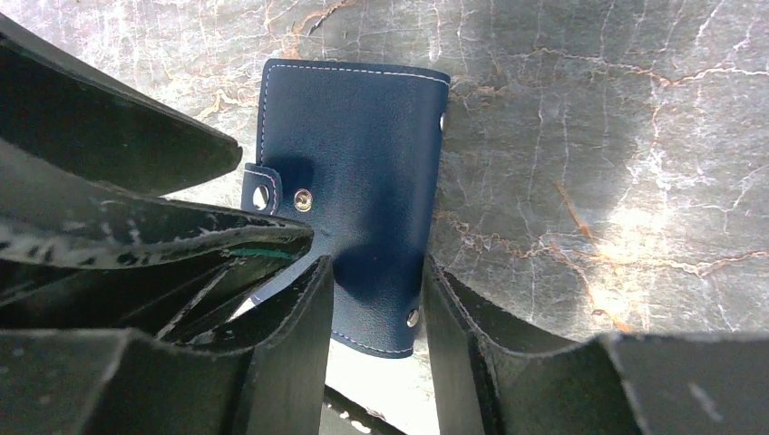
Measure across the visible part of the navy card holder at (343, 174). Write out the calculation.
Physical size ~ 7.4 cm
Edges: (242, 191), (430, 216)
Size in pixels = sqrt((430 - 242)**2 + (216 - 191)**2) = 190 px
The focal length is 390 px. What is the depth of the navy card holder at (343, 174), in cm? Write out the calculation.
Distance from the camera = focal length * physical size / size in pixels = 390 * 7.4 / 190 = 15.2 cm
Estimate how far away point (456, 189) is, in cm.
14.7
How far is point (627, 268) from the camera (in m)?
0.125
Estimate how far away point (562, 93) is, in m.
0.128
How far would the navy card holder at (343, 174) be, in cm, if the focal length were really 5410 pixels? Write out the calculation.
Distance from the camera = focal length * physical size / size in pixels = 5410 * 7.4 / 190 = 210.7 cm
